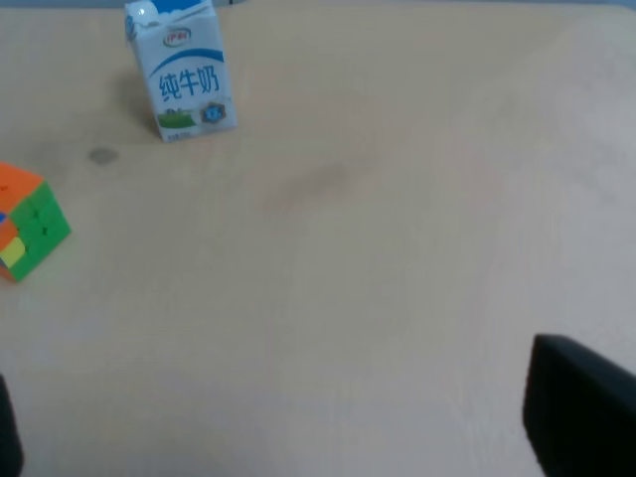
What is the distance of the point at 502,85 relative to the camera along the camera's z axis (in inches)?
21.75

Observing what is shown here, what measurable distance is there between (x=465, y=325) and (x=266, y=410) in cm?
14.4

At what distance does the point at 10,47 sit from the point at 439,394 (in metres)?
0.50

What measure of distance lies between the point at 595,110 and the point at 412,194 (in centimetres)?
19.1

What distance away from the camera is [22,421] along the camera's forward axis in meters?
0.37

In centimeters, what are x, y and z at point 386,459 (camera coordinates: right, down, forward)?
(3.7, 12.3, 36.2)

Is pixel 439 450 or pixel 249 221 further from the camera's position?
pixel 249 221

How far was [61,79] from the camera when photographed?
55.1cm

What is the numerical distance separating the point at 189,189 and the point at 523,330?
0.27 metres

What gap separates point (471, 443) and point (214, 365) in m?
0.17

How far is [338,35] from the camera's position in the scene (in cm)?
59.2

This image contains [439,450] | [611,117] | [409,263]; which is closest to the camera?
[439,450]

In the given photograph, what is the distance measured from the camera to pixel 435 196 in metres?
0.48

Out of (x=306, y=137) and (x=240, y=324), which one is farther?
(x=306, y=137)

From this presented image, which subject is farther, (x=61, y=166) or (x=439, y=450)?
(x=61, y=166)

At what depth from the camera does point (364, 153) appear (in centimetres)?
50.4

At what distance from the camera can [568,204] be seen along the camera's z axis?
47.4 cm

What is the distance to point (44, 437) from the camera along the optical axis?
14.46 inches

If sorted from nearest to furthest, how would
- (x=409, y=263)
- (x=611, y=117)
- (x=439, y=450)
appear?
(x=439, y=450), (x=409, y=263), (x=611, y=117)

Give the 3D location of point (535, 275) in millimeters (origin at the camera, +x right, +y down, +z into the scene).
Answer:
(150, 17, 436)

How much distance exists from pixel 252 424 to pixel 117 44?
0.40 metres

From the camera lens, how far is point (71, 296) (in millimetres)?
423

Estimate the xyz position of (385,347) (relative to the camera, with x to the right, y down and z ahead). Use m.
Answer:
(0.040, 0.063, 0.403)
